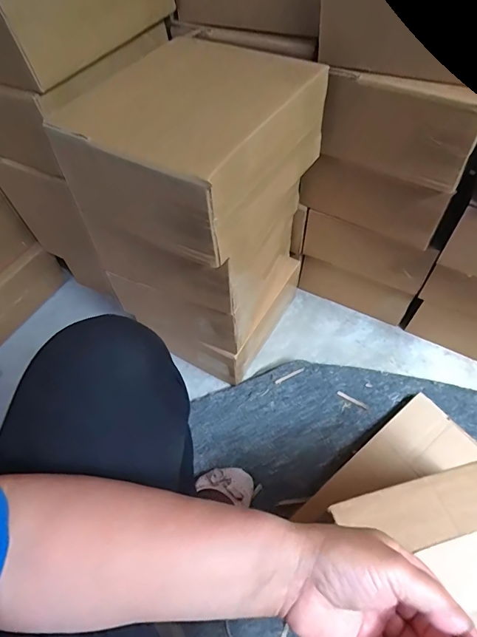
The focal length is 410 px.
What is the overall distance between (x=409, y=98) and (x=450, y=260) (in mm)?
252

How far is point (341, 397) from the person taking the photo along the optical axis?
2.495ft

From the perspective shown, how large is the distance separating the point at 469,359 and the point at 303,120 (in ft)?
2.017

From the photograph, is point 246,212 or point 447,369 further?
point 447,369

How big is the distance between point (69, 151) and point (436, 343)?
2.507 feet

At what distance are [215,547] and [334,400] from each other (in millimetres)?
527

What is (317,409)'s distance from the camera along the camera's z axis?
75.8cm

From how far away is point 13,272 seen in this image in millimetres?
776

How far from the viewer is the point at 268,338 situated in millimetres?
869

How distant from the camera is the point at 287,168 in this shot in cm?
53.3

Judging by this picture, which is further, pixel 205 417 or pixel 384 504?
pixel 205 417

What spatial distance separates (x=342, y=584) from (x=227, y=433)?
49.4cm

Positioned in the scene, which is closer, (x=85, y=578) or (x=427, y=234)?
(x=85, y=578)

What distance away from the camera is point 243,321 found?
659 mm

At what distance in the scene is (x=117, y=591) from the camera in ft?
0.871

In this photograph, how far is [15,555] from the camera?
0.824ft

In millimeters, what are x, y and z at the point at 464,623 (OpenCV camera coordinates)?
(144, 194, 263)

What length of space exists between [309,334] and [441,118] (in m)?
0.475

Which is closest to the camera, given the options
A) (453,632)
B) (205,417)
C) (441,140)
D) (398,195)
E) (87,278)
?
(453,632)

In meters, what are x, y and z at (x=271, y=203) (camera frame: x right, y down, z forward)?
(0.044, -0.153, 0.548)

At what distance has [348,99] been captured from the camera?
54.6 cm

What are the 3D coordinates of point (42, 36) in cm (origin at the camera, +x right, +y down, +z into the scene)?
(-26.1, -37.5, 54.7)

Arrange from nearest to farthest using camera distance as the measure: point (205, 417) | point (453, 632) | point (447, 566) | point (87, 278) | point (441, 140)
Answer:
point (453, 632)
point (447, 566)
point (441, 140)
point (205, 417)
point (87, 278)
